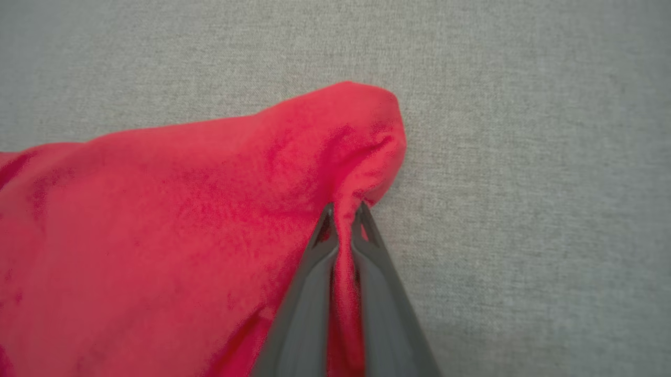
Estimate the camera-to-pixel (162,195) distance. Somewhere near 123 mm.
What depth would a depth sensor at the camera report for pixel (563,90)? Estimated at 117 mm.
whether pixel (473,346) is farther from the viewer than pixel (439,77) No
